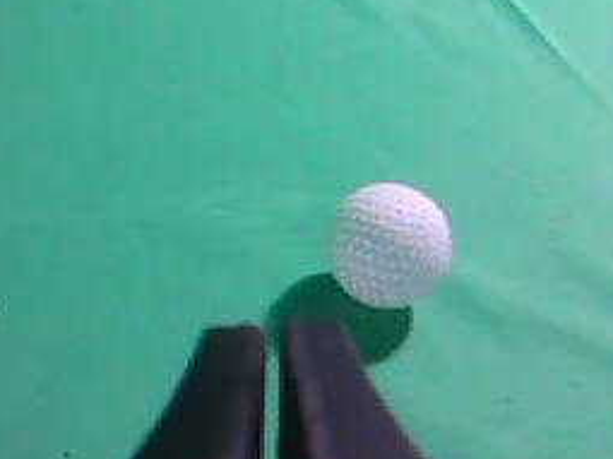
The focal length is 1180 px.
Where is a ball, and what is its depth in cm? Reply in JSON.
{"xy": [390, 251], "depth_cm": 36.8}
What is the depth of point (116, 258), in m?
0.394
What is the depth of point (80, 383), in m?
0.342
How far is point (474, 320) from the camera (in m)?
0.390
